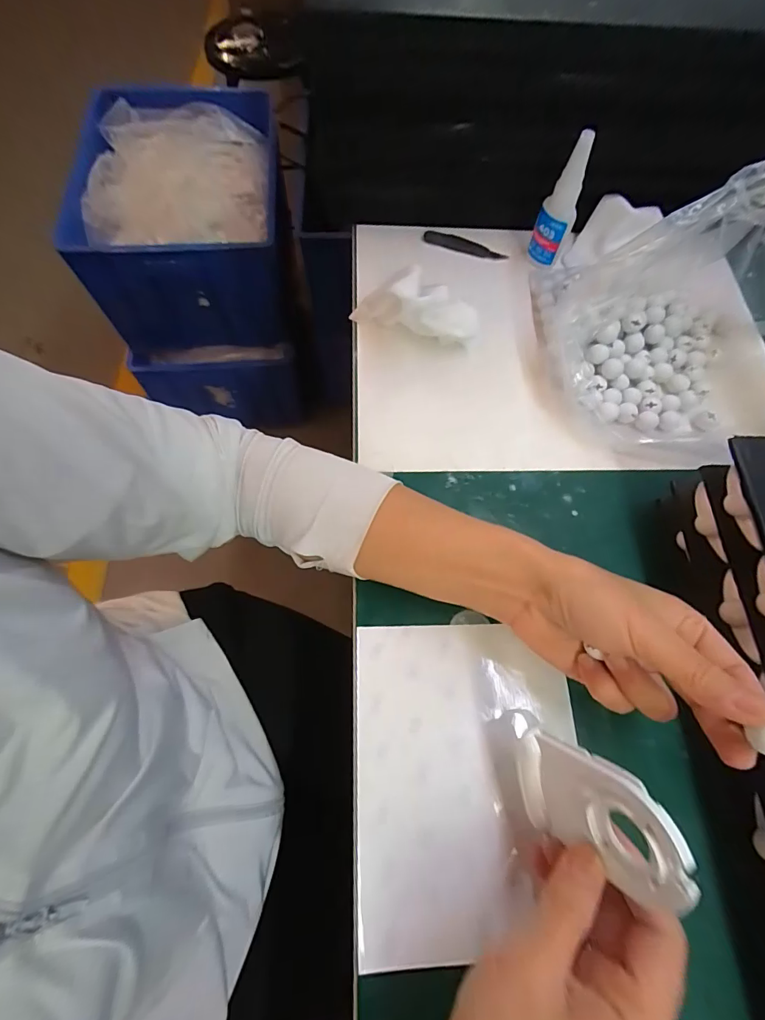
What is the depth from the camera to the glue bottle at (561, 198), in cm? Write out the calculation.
Edge pixels: (592, 129), (537, 266)
True size parallel to the image plane ≈ 13.1 cm
Apparent size = √((592 − 537)² + (266 − 129)²) = 148 px
Focal length ≈ 440 px
Depth = focal length × true size / apparent size = 440 × 13.1 / 148 = 38.9 cm
